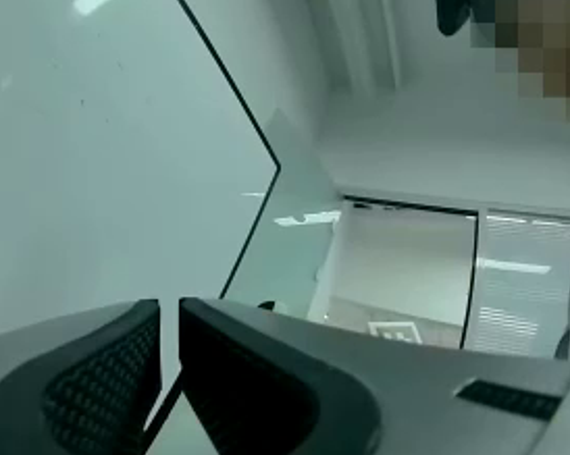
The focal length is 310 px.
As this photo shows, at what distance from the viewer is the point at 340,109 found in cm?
270.6

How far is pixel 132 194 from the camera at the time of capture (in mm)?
549

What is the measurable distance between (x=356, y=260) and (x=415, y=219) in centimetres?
52.6

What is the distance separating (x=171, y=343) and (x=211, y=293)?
6.67 inches

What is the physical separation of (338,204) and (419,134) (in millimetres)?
849

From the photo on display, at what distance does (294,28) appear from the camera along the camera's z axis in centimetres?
196.4

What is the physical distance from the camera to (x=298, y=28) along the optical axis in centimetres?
203.5

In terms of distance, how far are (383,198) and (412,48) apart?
1229mm

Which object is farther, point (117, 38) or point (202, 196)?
point (202, 196)

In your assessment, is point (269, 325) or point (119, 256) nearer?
point (269, 325)

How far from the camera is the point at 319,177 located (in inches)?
83.61

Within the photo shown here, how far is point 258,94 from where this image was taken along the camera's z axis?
63.32 inches

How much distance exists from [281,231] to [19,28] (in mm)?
1423

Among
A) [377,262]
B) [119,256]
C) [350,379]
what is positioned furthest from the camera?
[377,262]

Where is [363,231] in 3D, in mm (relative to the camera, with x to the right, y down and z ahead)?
(591, 38, 2547)

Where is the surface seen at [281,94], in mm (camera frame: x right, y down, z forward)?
(14, -813, 1880)

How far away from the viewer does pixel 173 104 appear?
0.60 m

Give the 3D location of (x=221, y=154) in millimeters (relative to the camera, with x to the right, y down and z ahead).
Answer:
(-157, -185, 786)

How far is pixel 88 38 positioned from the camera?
392 mm

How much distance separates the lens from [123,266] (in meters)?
0.56

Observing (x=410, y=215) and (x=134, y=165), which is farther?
(x=410, y=215)

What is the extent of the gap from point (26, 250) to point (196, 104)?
0.49 meters

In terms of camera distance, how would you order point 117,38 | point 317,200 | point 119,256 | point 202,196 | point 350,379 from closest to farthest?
point 350,379 < point 117,38 < point 119,256 < point 202,196 < point 317,200
